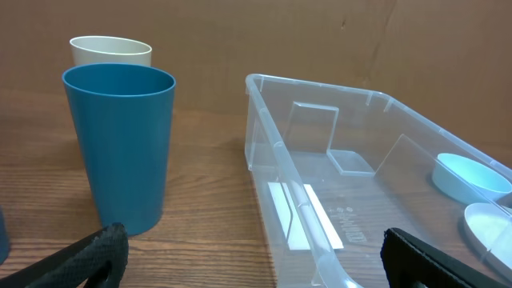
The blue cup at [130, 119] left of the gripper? Yes
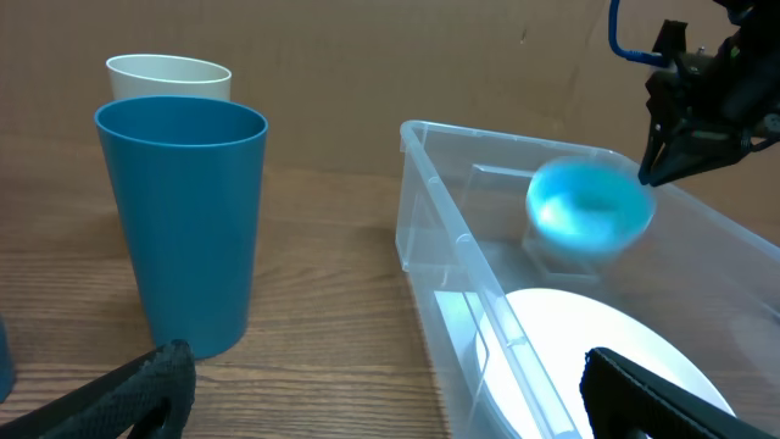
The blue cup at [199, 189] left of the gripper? Yes
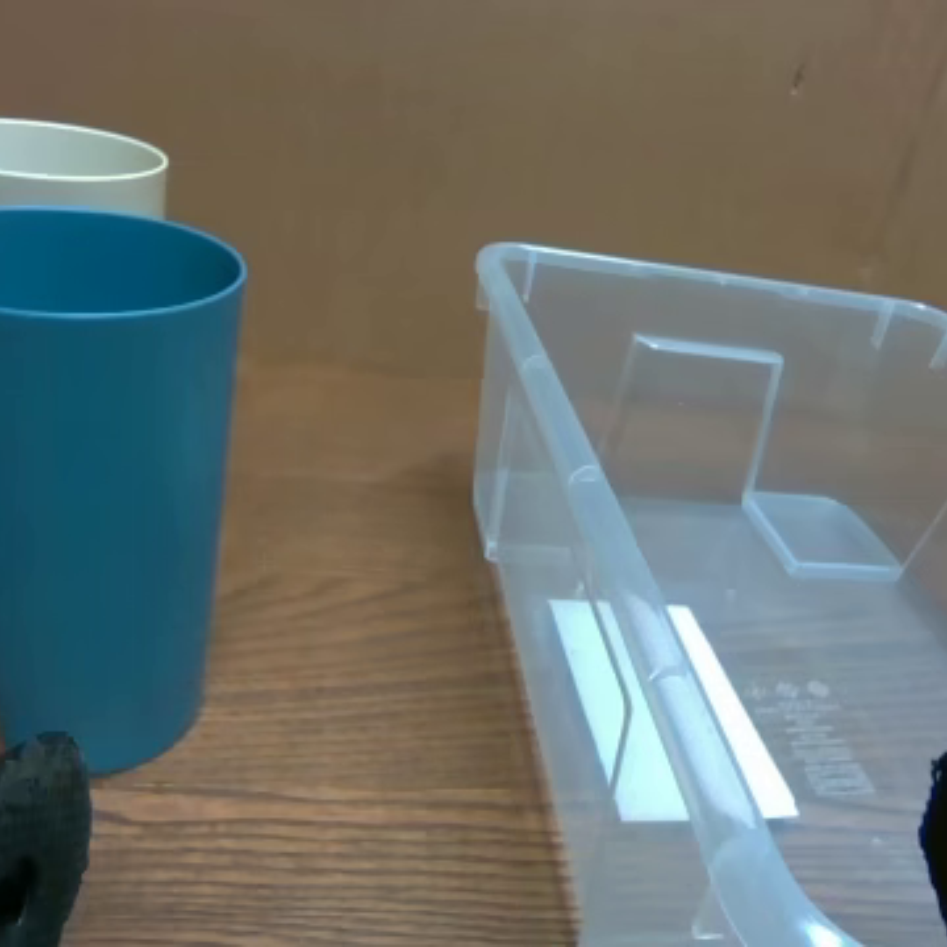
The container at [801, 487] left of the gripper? No
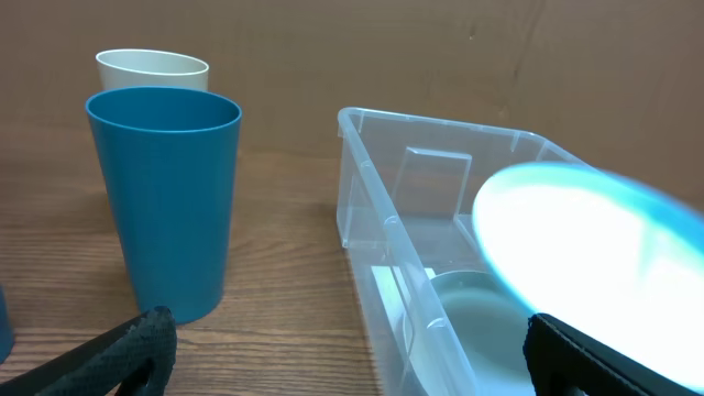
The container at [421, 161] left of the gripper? No
